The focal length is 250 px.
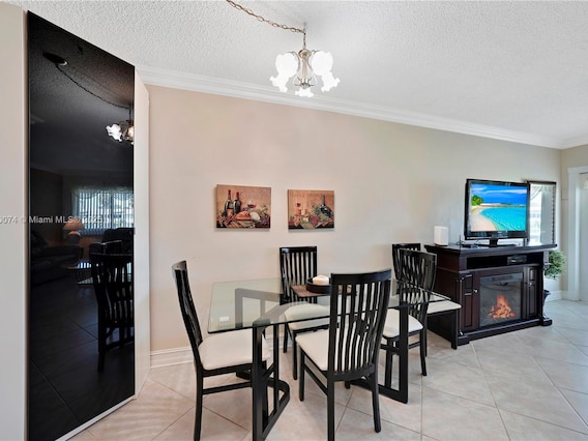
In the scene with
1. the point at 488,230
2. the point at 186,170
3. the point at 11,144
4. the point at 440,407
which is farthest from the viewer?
the point at 488,230

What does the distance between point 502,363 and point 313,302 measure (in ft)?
6.46

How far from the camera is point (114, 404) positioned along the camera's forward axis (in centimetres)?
183

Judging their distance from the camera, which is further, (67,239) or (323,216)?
(323,216)

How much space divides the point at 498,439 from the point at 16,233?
3.07 metres

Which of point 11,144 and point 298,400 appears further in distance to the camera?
point 298,400

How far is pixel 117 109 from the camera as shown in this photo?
1840mm

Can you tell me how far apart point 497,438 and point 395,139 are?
2897mm

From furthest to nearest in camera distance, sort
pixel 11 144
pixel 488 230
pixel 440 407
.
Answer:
pixel 488 230
pixel 440 407
pixel 11 144

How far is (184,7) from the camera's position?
5.32 feet

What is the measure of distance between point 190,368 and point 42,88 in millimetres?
2362

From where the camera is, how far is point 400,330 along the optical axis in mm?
1893

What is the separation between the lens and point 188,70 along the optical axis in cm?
233

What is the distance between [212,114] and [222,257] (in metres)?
1.44

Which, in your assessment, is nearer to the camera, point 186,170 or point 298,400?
point 298,400

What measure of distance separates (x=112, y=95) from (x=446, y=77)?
9.27 ft

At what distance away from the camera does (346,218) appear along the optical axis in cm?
295

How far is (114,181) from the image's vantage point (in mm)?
1812

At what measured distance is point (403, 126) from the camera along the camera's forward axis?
3.16 metres

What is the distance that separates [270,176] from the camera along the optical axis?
2677 mm

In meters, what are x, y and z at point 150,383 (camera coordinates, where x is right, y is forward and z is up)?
(-1.21, 2.14, -1.38)

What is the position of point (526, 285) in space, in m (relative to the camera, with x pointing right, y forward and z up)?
(3.04, 3.14, -0.85)

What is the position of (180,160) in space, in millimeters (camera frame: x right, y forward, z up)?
(-1084, 2427, 572)
